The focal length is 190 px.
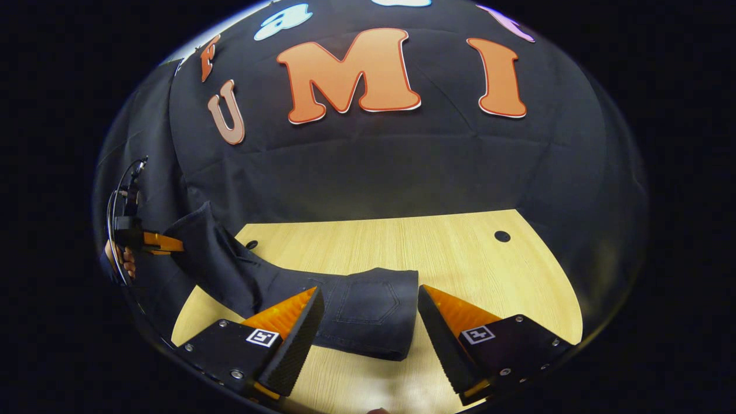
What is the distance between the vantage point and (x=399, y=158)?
50.7cm

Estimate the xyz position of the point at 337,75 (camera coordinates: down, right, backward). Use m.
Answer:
(-0.381, -0.076, -0.367)

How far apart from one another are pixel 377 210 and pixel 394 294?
0.358 m

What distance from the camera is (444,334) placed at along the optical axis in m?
0.078

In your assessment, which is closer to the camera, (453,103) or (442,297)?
(442,297)

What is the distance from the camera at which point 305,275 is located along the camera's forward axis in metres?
0.434

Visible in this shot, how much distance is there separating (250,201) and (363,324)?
2.315ft

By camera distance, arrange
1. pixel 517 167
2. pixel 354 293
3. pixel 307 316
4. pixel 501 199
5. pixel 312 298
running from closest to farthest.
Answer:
pixel 307 316, pixel 312 298, pixel 354 293, pixel 517 167, pixel 501 199

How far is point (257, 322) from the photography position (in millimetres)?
79

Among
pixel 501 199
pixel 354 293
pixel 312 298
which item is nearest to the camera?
pixel 312 298

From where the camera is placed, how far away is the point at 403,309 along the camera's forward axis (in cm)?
29.7

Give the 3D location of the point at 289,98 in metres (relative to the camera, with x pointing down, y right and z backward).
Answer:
(-0.353, -0.224, -0.421)

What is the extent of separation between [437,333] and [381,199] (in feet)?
1.745

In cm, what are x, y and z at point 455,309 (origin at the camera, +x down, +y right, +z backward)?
(7.7, 5.9, -9.8)

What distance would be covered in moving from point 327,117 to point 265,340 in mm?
531

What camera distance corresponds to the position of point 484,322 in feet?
0.244

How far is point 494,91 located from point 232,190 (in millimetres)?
1042

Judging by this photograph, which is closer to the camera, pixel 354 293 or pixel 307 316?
pixel 307 316

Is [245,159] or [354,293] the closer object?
[354,293]

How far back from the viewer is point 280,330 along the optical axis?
76 mm

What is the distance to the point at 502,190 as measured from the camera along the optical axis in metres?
0.519

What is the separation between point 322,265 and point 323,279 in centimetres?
7.7

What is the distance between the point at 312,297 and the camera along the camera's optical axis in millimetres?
126
